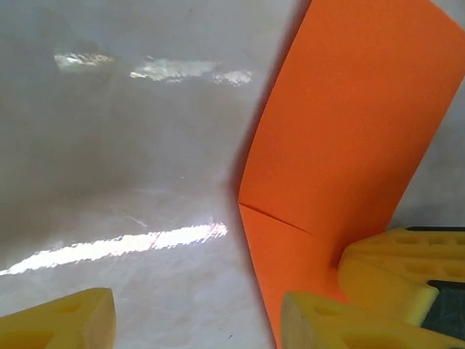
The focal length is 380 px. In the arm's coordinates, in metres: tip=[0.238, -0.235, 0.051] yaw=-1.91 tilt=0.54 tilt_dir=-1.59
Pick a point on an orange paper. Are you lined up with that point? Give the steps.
Orange paper: at (378, 62)
Where the gripper would land: (139, 241)
Error right in the picture ≈ 0.100 m
Error up in the picture ≈ 0.056 m
Picture right, in the arm's axes = (cos(yaw), sin(yaw)) = (cos(-1.91), sin(-1.91)) = (-0.333, -0.943)
Picture up, in the arm's axes = (-sin(yaw), cos(yaw)) = (0.943, -0.333)
Move = error right × picture right + error up × picture up = 0.100 × (-0.333, -0.943) + 0.056 × (0.943, -0.333) = (0.020, -0.113) m
Goal = tip + move = (0.238, -0.235) + (0.020, -0.113) = (0.258, -0.348) m
Length of the move = √(0.020² + (-0.113)²) = 0.115 m
Lined up (within 0.02 m)? 0.115 ≥ 0.02, so no
